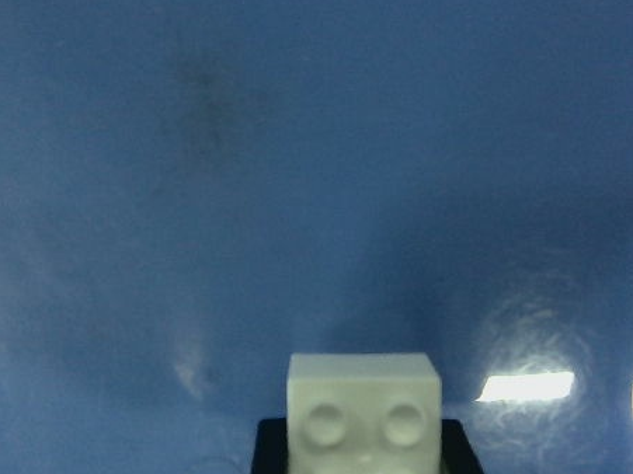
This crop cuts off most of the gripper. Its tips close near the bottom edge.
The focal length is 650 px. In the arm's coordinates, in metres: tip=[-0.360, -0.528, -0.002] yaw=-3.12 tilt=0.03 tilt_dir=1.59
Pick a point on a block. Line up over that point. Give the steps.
Block: pixel (362, 412)
Going straight down, the gripper lands at: (365, 452)
Error right in the picture ≈ -0.003 m
Error up in the picture ≈ 0.020 m
Picture right, in the arm's axes = (cos(yaw), sin(yaw)) = (cos(-3.12), sin(-3.12)) = (-1.000, -0.022)
Picture up, in the arm's axes = (-sin(yaw), cos(yaw)) = (0.022, -1.000)
Move = error right × picture right + error up × picture up = -0.003 × (-1.000, -0.022) + 0.020 × (0.022, -1.000) = (0.003, -0.020) m
Goal = tip + move = (-0.360, -0.528) + (0.003, -0.020) = (-0.357, -0.548) m
Distance to move = √(0.003² + (-0.020)²) = 0.02022 m
Lined up before moving (within 0.02 m)? 0.02022 ≥ 0.02, so no
